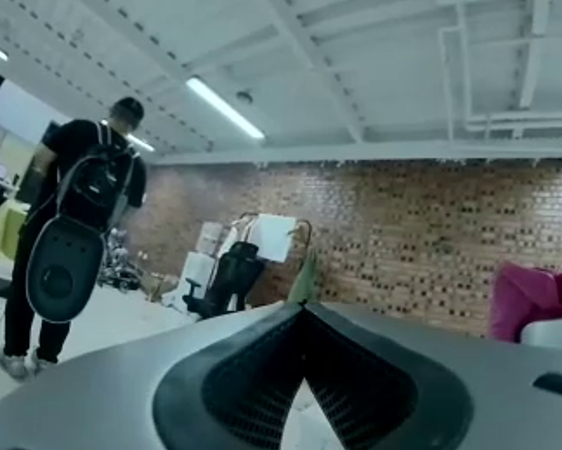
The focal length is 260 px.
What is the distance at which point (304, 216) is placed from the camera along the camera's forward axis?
3308 millimetres

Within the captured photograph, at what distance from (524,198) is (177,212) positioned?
5272mm

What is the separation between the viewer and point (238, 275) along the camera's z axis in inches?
99.62

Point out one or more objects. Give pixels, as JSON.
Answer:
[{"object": "cloth", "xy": [540, 296]}]

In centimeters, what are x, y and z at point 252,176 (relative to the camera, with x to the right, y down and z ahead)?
(-45.8, -76.1, 408.0)

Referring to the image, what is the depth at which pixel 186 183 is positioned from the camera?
509.7 cm

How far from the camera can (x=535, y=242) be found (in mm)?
1806

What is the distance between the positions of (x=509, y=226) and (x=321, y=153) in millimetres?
2373

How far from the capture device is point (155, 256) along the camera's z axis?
4944mm

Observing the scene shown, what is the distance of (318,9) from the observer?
1628 millimetres

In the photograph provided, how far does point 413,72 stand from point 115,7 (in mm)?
3225

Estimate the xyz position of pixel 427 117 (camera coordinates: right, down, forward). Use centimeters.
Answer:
(166.4, -116.8, 252.1)

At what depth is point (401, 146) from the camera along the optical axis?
9.131ft

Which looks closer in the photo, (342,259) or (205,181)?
(342,259)

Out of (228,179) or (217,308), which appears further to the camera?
(228,179)

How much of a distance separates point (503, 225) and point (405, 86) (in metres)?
1.67

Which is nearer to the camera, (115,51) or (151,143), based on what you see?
(115,51)

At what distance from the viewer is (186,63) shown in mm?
2743
